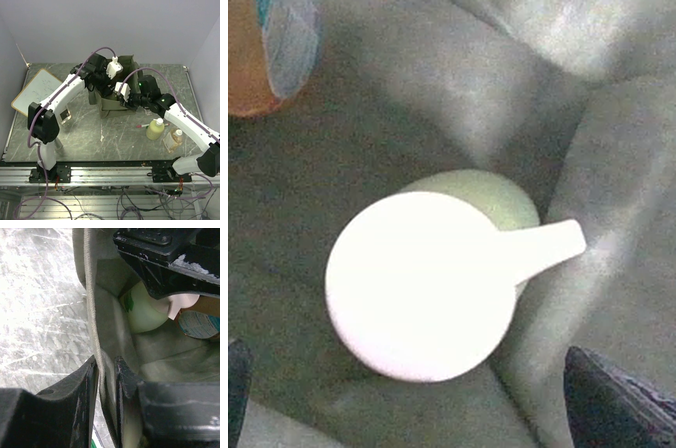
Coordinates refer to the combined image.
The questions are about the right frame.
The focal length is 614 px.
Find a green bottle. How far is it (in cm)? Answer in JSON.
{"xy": [420, 281], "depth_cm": 15.3}
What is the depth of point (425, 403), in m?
0.257
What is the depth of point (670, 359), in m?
0.210
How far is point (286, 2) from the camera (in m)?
0.255
